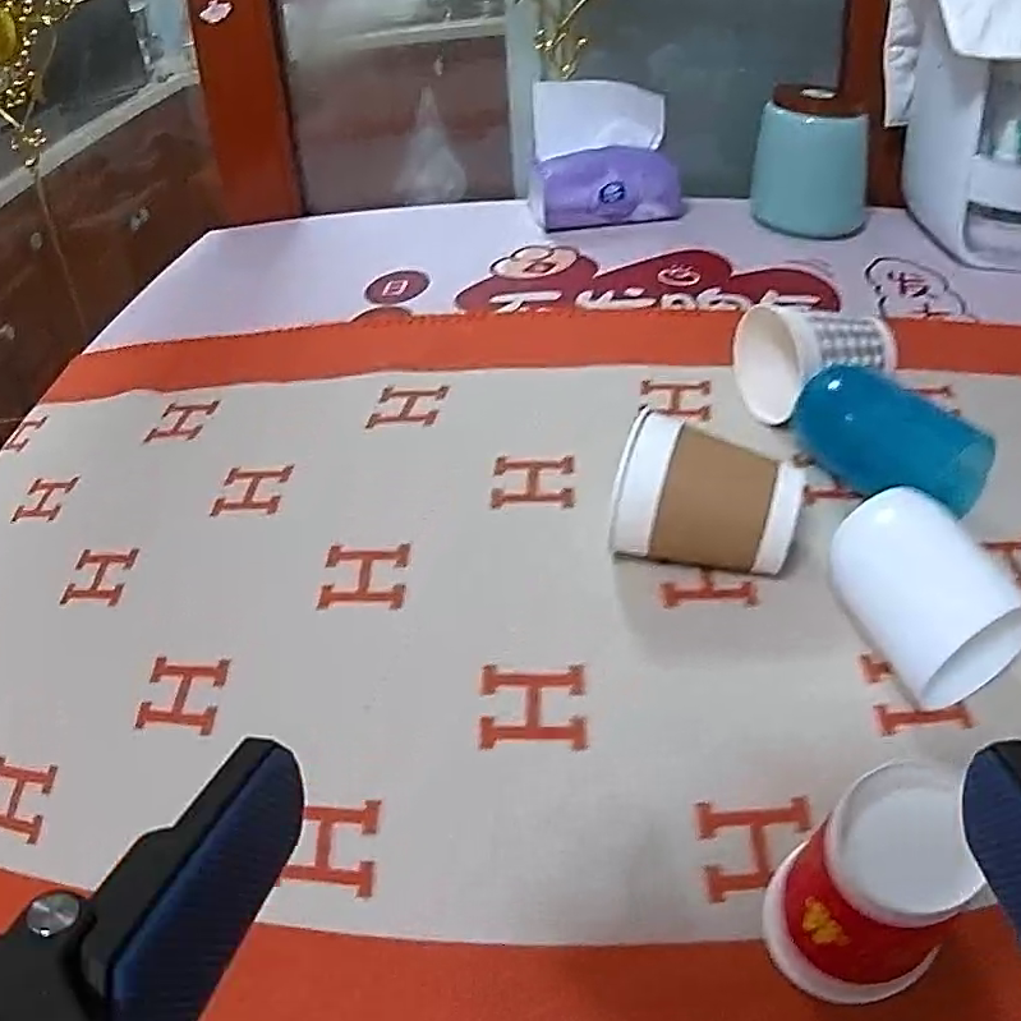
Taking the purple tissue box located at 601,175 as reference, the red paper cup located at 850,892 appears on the right side in the photo.
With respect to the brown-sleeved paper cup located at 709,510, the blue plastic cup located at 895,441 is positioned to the right in the frame.
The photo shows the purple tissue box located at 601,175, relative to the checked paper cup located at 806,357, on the left.
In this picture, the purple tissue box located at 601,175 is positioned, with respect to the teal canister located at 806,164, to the left.
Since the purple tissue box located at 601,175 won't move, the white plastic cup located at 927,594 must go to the left in the image to meet it.
